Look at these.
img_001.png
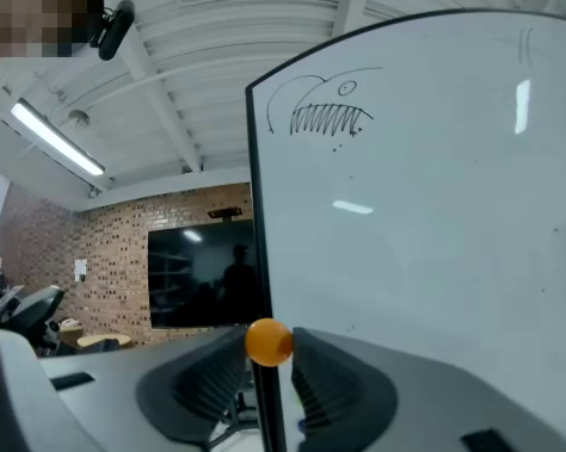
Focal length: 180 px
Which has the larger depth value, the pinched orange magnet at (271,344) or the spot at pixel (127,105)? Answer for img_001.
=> spot at pixel (127,105)
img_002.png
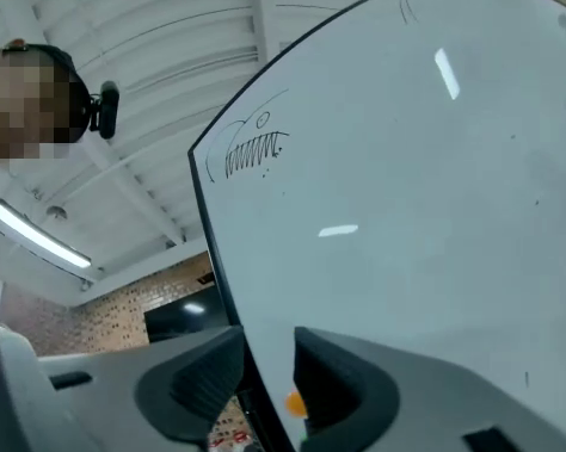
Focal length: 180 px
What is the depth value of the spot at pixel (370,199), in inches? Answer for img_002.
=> 6.7
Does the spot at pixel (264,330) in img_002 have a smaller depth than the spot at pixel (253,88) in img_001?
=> Yes.
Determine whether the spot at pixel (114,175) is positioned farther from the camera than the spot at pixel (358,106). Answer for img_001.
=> Yes.
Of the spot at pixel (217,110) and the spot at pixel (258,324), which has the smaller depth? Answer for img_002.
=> spot at pixel (258,324)
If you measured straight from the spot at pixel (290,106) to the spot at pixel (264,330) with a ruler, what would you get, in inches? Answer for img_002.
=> 13.1
